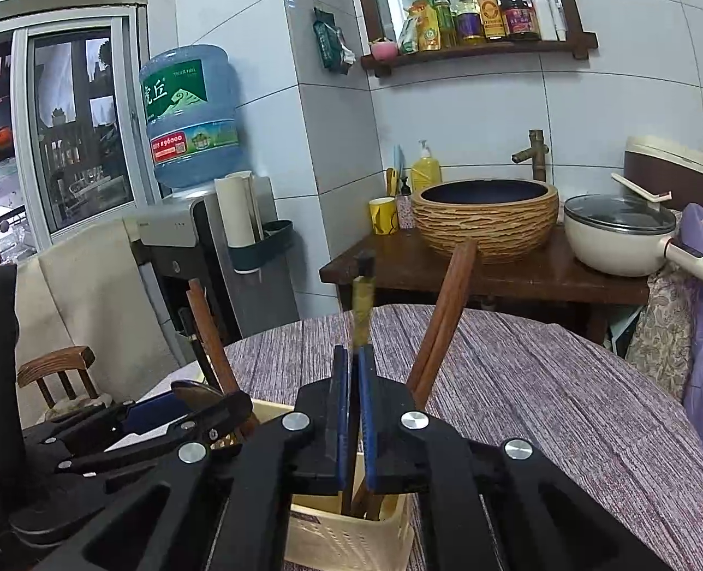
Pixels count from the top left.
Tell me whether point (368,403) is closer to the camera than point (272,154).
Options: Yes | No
Yes
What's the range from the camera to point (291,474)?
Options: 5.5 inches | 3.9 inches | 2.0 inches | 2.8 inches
2.8 inches
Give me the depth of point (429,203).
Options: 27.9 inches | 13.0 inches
27.9 inches
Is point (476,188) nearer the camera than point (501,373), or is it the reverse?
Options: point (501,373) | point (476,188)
point (501,373)
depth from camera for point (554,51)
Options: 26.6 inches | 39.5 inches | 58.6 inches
26.6 inches
